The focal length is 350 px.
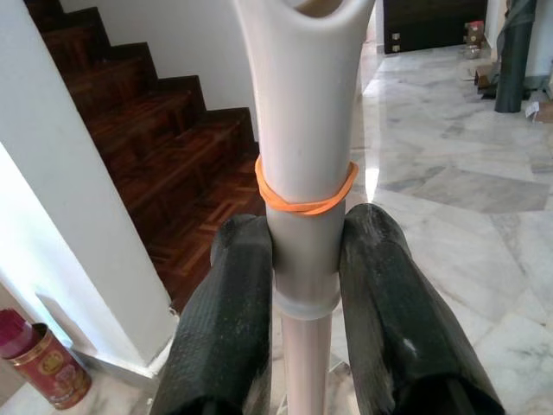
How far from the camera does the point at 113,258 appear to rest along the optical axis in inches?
32.27

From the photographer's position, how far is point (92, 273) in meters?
0.78

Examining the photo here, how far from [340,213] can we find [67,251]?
81.2 centimetres

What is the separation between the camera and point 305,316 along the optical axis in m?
0.11

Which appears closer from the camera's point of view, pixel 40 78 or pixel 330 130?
pixel 330 130

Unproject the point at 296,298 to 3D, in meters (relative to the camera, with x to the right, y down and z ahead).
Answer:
(0.005, 0.027, 0.102)

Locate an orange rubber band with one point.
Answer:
(306, 207)

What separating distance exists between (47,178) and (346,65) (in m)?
0.78

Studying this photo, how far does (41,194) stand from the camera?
2.234ft

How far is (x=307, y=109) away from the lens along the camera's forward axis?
66 mm

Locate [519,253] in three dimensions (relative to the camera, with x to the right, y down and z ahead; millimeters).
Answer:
(803, 154, 1158)

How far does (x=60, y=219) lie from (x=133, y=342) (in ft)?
1.19

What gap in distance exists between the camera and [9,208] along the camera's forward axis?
29.09 inches

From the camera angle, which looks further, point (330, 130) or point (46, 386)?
point (46, 386)

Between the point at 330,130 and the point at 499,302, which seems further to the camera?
the point at 499,302

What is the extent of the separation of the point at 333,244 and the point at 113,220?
0.83 metres

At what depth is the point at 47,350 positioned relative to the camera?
89.4 cm

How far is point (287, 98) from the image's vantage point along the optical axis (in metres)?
0.07
